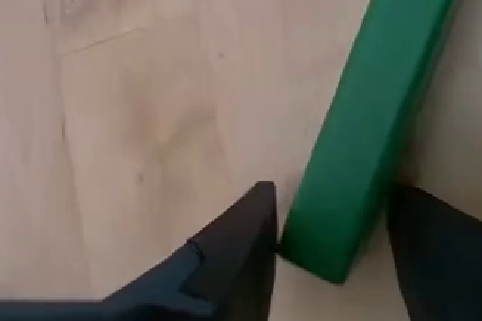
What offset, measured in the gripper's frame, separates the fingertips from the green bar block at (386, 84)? right 0.007m, up 0.033m, back 0.013m
